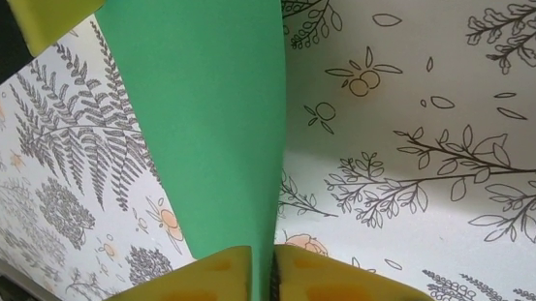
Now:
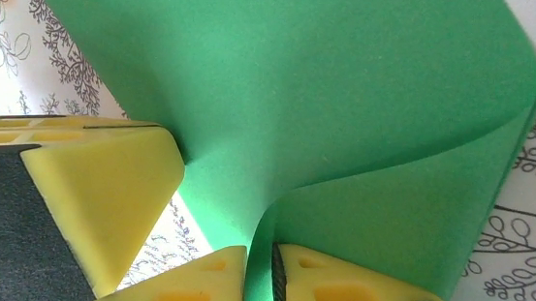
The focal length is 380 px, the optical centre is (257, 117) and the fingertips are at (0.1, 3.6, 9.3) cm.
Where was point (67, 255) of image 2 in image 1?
[7, 11]
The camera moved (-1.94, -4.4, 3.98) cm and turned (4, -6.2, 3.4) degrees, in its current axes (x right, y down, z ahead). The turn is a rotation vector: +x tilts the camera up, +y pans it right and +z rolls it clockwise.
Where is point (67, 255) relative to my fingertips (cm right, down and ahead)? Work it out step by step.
Match in image 1: (7, 11)
Lens distortion: small
Corrected for the turn = (7, 11) rotated by (-4, 6.2, -3.4) degrees = (61, 57)
Parallax in y = 57 - 255 = -198 px
Pixels from centre = 57 - 117 = -60 px
Depth = (focal length × move down - pixels from centre × move ahead) / parallax = (380 × (-4.4) - (-60) × 3.98) / (-198) = (-1672 - (-238.8)) / (-198) = -1433.2 / (-198) = 7.2 cm
Right of the camera = (x - centre x) × depth / focal length = (67 - 257) × 7.2 / 380 = -3.6 cm
Down from the camera = (y - centre y) × depth / focal length = (255 - 117) × 7.2 / 380 = 2.6 cm
From the fingertips = (right, down, depth) - fingertips = (-3.6, 2.6, 7.2) - (0.1, 3.6, 9.3) = (-3.7, -1.0, -2.1) cm
Between the fingers? maybe
